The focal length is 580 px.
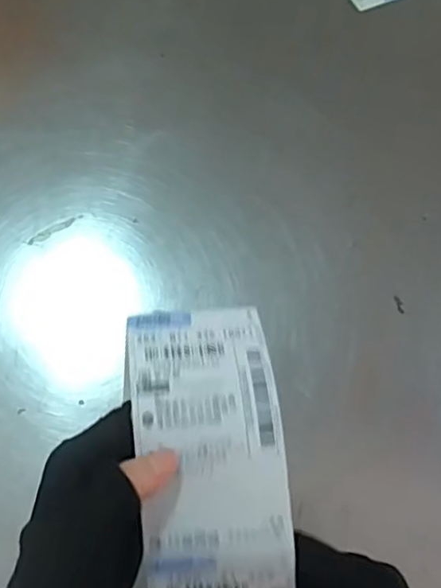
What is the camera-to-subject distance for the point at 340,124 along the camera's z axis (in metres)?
0.763

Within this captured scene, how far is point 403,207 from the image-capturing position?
2.164 ft

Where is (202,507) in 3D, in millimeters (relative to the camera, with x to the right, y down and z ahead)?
(-10, 108, 322)

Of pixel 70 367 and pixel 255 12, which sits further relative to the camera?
pixel 255 12

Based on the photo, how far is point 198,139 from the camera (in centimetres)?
70.4

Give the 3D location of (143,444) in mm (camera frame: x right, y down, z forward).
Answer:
(-40, 76, 314)

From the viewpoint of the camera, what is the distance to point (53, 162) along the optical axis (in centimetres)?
66.9

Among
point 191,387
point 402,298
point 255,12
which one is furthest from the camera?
point 255,12

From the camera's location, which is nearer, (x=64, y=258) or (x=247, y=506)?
(x=247, y=506)

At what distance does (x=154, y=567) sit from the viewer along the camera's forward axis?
32.8 centimetres

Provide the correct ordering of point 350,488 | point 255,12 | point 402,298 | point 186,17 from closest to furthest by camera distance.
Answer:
point 350,488
point 402,298
point 186,17
point 255,12

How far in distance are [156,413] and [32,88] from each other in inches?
21.38

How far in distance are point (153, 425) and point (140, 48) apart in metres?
0.559

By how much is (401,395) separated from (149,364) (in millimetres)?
363

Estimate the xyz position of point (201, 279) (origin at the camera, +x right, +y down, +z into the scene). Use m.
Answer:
(-0.021, -0.017, 0.639)

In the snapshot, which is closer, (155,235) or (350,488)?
(350,488)

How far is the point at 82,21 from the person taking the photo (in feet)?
2.382

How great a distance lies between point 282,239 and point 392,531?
0.292m

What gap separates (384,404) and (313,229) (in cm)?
19.0

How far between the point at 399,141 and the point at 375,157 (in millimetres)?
56

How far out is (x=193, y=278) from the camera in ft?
2.096

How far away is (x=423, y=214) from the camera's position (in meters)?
0.660

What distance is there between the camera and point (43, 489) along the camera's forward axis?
31.7 cm
